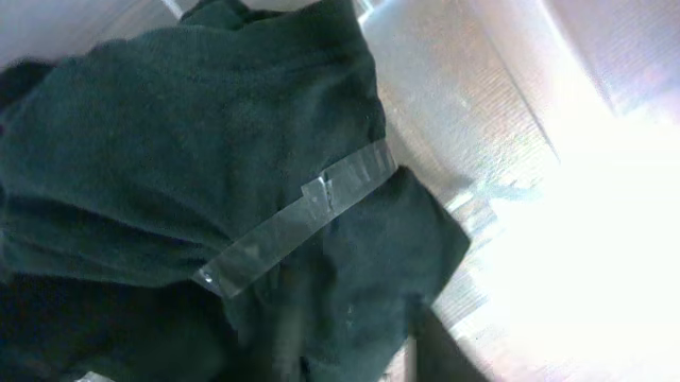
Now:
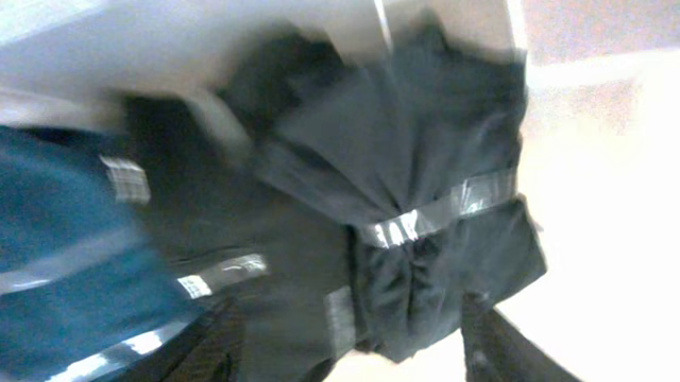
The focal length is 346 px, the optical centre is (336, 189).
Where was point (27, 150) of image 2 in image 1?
out of view
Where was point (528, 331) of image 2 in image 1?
[499, 297]
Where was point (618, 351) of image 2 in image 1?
[597, 278]
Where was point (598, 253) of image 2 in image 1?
[535, 185]
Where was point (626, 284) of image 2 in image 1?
[575, 207]
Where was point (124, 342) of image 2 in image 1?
out of view
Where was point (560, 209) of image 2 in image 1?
[476, 155]
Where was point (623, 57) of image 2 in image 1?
out of view
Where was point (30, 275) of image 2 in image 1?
out of view
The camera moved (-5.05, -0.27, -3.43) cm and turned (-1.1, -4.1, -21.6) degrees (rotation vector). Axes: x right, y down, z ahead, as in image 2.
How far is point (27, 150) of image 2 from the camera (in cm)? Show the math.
Match in image 1: out of view, so can't triangulate
Depth by eye ≈ 16.3 cm
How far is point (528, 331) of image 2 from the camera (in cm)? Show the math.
Match in image 1: (499, 297)
Lens distortion: small
With the camera's turn undone = (499, 297) rotated by (1.1, 4.1, 21.6) degrees = (476, 351)
Disparity in x = 476 − 528 = -52 px
Pixels from centre = 476 − 336 = 140 px
Depth = (focal length × move right − pixels from centre × move ahead) ÷ disparity = (346 × (-5.05) − 140 × (-3.43)) ÷ (-52) = (-1747.3 − (-480.2)) ÷ (-52) = -1267.1 ÷ (-52) = 24.4 cm
